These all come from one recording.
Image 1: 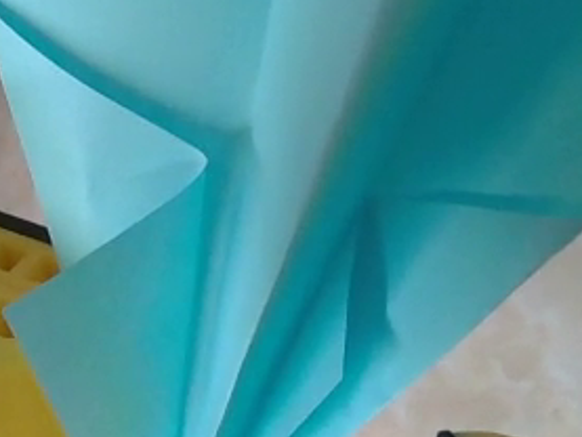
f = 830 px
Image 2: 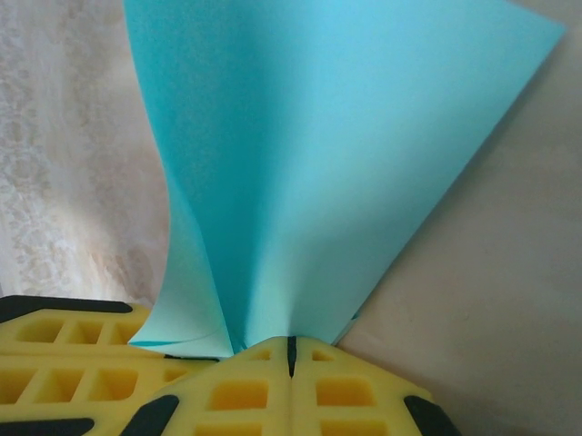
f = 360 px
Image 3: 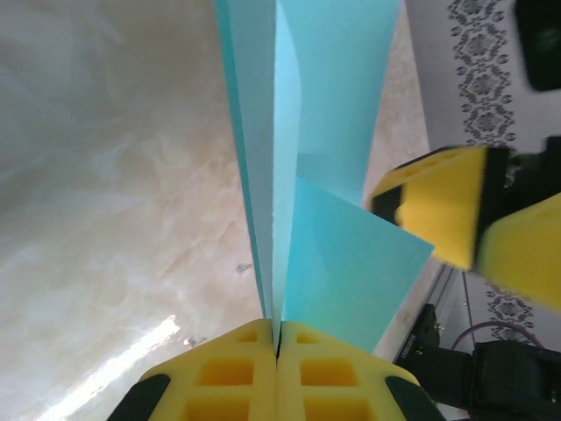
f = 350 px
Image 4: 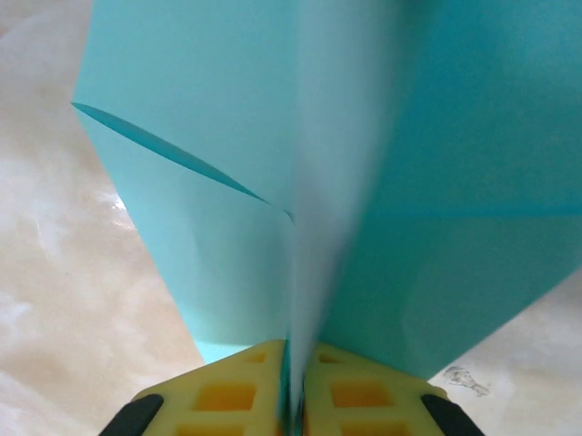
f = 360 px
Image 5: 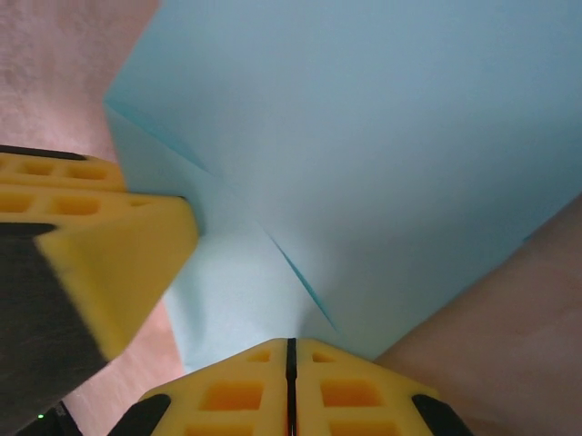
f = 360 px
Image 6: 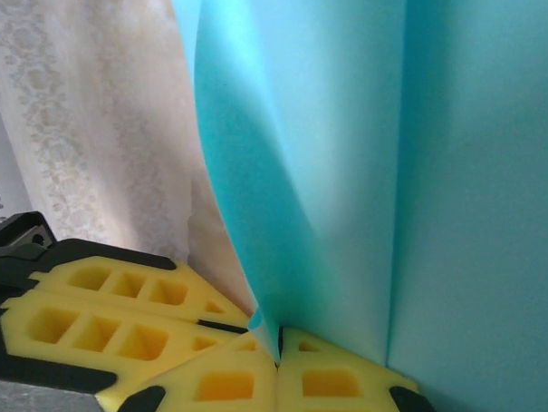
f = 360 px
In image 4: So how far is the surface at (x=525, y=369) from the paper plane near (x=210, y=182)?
About 9.4 cm
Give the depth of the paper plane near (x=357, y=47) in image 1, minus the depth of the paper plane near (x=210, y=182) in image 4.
3.1 cm
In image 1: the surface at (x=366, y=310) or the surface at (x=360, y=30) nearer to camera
The surface at (x=360, y=30)
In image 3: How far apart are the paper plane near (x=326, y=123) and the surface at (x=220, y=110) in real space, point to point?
About 12.5 cm
